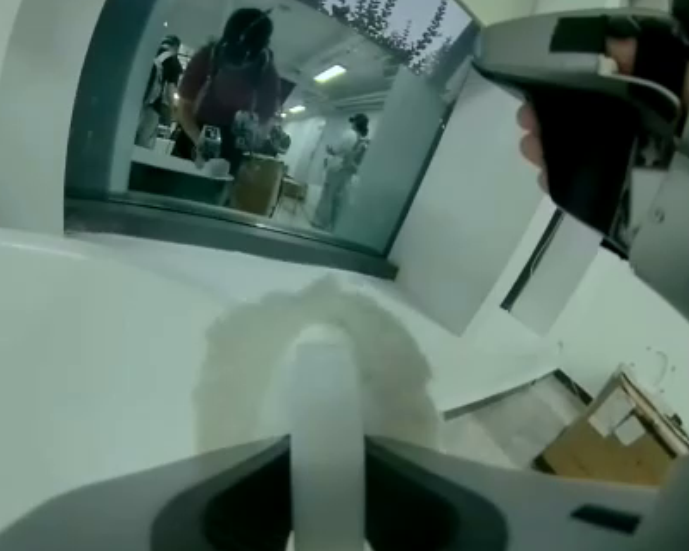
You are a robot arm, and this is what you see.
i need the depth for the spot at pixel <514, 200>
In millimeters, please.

Approximately 539 millimeters.

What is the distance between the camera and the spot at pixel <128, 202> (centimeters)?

I'd estimate 45.5 centimeters.

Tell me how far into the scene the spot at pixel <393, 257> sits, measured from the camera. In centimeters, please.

Maybe 81.6 centimeters.

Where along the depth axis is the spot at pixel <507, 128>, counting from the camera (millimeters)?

It's 554 millimeters away.

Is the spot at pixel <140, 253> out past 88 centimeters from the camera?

No

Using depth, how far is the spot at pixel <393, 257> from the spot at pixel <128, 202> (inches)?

About 28.5 inches.

